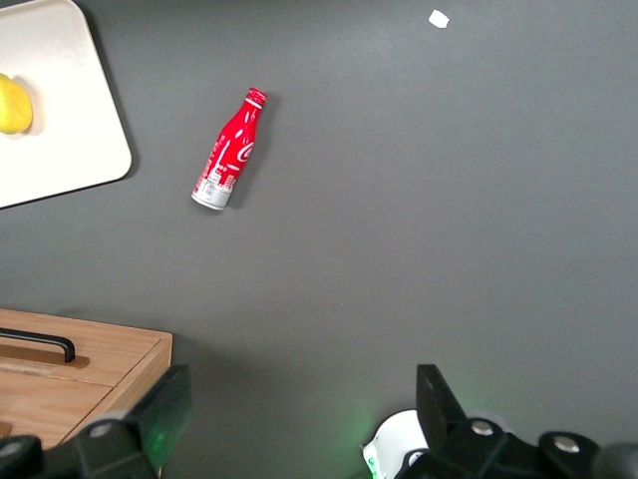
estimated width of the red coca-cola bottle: 0.049 meters
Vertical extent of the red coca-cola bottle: 0.045 meters
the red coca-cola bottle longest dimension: 0.184 meters
